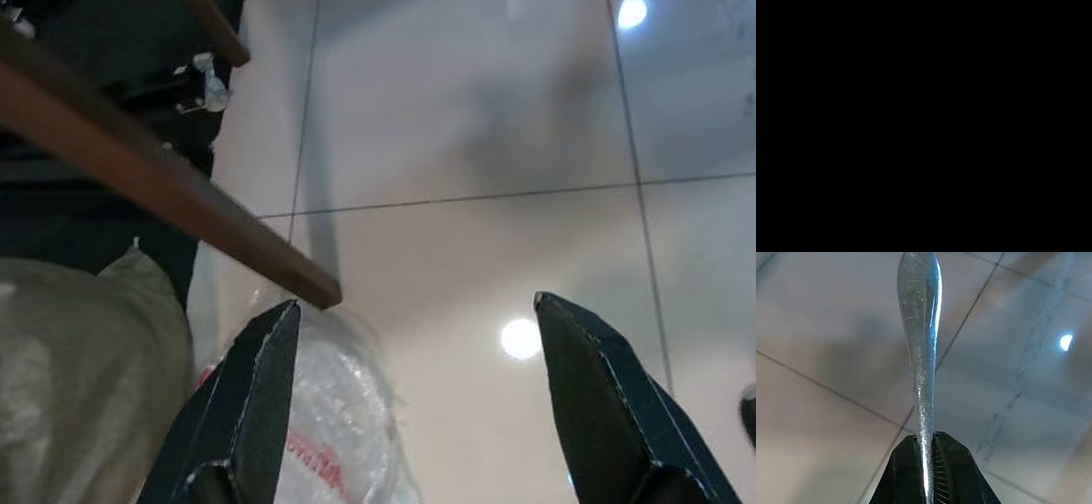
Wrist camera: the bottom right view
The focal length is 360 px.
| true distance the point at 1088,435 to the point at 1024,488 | 0.187 m |
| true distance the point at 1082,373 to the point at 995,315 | 0.238 m |
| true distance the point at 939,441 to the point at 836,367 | 0.733 m |
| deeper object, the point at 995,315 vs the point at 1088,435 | the point at 995,315 |
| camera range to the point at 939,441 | 0.093 m |
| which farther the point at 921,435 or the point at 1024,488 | the point at 1024,488 |
